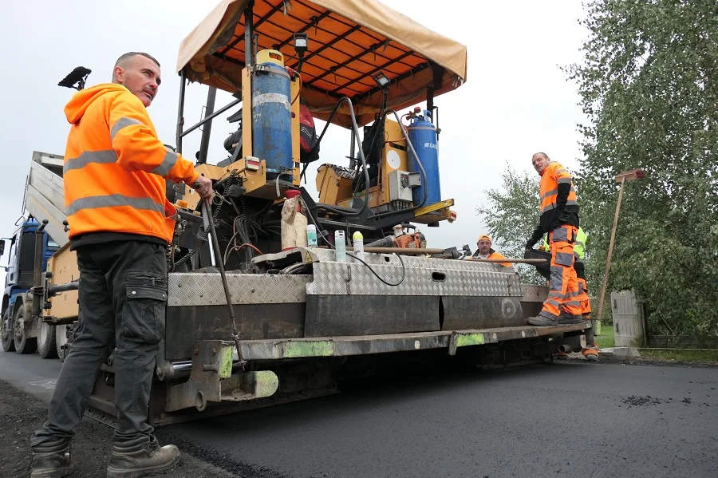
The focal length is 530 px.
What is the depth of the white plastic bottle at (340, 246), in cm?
333.8
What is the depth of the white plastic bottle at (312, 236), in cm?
379.3
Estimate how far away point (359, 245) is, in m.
3.498
